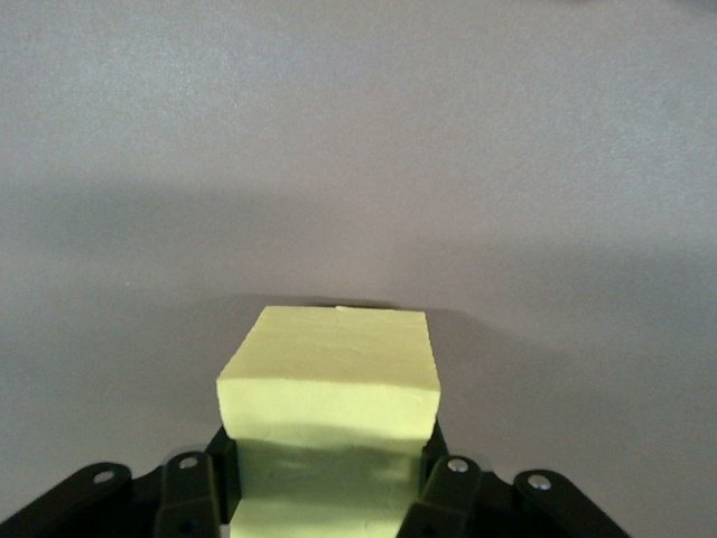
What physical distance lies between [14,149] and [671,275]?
0.983ft

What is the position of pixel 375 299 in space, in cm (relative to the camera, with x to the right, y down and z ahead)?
(0.6, 1.2, 20.0)

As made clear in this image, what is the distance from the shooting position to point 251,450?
12.5 centimetres

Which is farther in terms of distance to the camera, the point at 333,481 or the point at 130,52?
the point at 130,52

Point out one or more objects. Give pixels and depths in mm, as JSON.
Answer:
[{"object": "pale yellow block", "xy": [331, 370], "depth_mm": 125}]

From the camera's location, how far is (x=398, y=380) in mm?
122

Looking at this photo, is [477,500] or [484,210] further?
[484,210]

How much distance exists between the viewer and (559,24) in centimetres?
16.8

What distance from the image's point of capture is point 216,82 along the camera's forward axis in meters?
0.183

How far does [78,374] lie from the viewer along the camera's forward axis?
22.3 cm

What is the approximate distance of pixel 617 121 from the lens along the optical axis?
0.571 ft

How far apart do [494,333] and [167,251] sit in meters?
0.157

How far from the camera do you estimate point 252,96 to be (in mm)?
184

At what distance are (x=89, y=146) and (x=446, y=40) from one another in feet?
0.533

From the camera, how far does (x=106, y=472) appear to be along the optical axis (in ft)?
0.347

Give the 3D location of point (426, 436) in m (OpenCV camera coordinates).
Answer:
(0.019, 0.048, 0.127)

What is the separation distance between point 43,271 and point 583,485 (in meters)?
0.286

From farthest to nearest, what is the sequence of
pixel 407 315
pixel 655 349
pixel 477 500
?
pixel 655 349
pixel 407 315
pixel 477 500
